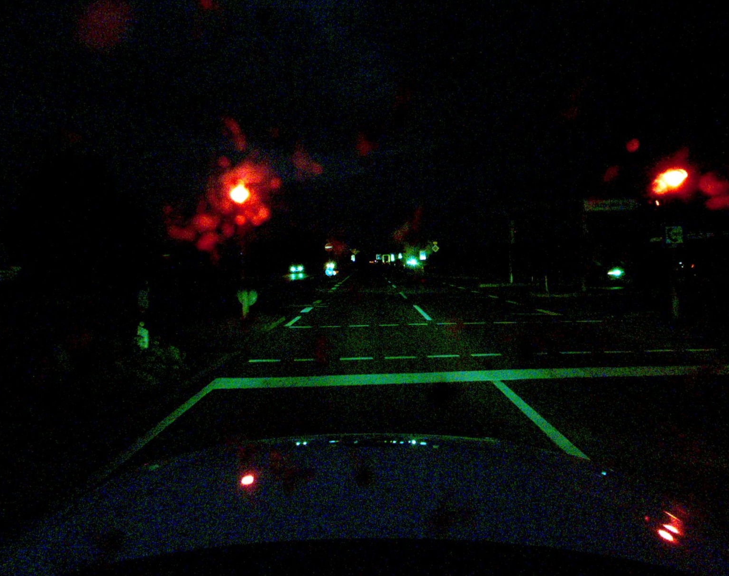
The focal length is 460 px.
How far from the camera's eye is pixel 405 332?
9787 mm

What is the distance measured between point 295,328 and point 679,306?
11.5 m

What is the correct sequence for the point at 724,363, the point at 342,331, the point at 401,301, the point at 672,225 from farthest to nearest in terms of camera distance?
the point at 401,301 → the point at 672,225 → the point at 342,331 → the point at 724,363

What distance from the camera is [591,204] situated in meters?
18.7

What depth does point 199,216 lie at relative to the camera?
36.3 m

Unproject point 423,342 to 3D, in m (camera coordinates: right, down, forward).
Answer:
(1.08, 1.00, 8.68)

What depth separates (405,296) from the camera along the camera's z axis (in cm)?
2014

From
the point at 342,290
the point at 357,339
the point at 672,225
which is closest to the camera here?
the point at 357,339

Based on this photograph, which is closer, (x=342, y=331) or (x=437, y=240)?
(x=342, y=331)

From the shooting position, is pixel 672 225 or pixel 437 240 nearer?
pixel 672 225

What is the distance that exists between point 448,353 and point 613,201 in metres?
14.9

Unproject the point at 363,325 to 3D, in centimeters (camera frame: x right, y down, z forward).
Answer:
(-6, 88, 1111)

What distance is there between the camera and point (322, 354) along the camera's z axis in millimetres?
7636

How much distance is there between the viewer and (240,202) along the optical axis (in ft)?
37.9

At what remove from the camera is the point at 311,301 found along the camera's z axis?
1824 cm

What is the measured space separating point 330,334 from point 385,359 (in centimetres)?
266

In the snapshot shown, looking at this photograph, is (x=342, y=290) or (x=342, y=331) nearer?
(x=342, y=331)

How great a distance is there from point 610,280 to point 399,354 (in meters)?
20.5

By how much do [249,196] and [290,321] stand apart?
11.3 feet

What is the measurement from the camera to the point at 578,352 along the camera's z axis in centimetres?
748

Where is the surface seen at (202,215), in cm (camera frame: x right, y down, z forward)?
(-1308, -573, 3626)

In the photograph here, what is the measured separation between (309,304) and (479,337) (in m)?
9.01

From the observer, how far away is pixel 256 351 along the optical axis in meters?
8.10
